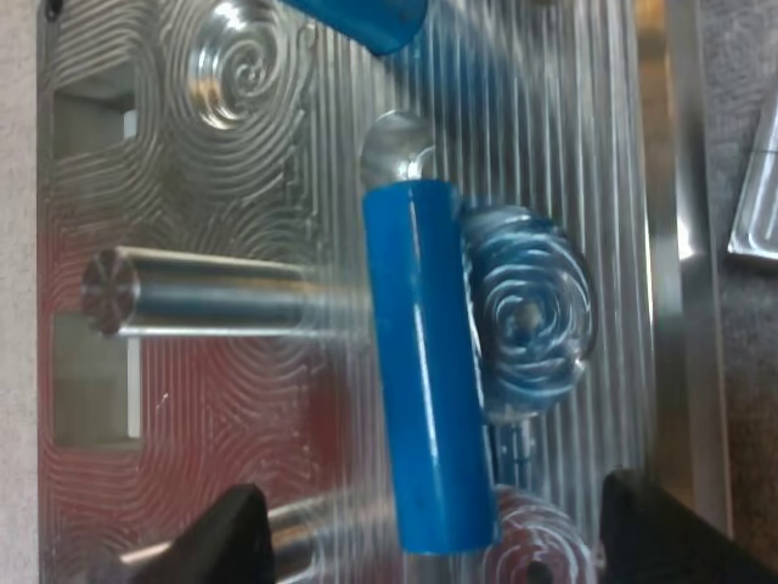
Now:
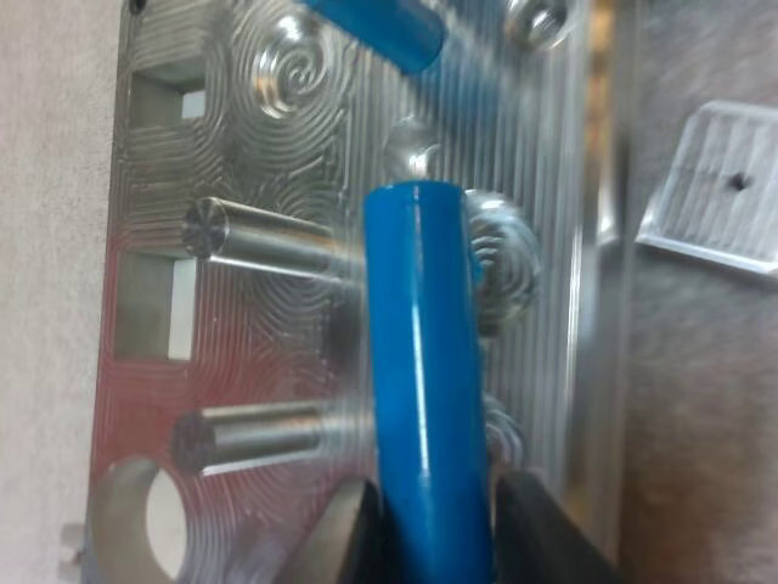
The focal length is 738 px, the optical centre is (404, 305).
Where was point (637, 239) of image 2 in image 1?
[729, 252]
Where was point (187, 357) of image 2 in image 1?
[139, 443]
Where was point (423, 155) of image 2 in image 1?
[416, 162]
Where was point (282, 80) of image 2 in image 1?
[228, 81]
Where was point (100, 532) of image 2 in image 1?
out of view
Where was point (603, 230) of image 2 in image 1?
[679, 244]
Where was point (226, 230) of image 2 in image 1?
[136, 290]
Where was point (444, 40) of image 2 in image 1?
[428, 4]
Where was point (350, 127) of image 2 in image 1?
[315, 132]
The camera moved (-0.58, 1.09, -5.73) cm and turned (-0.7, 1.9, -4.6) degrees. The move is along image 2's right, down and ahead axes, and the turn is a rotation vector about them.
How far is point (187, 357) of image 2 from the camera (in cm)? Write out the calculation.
Match in image 1: (139, 443)
Lens distortion: small
Without the rotation = (139, 443) rotated by (0.7, -1.9, 4.6) degrees = (102, 413)
Parallax in x = 102 - 187 = -85 px
Pixels from centre = 102 - 404 = -302 px
Depth = (focal length × move right - pixels from centre × move ahead) / parallax = (738 × (-0.58) - (-302) × (-5.73)) / (-85) = (-428.04 - 1730.46) / (-85) = -2158.5 / (-85) = 25.4 cm
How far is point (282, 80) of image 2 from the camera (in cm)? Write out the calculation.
Match in image 1: (228, 81)
Lens distortion: small
Without the rotation = (228, 81) rotated by (0.7, -1.9, 4.6) degrees = (220, 55)
Parallax in x = 220 - 282 = -62 px
Pixels from centre = 220 - 404 = -184 px
Depth = (focal length × move right - pixels from centre × move ahead) / parallax = (738 × (-0.58) - (-184) × (-5.73)) / (-62) = (-428.04 - 1054.32) / (-62) = -1482.36 / (-62) = 23.9 cm
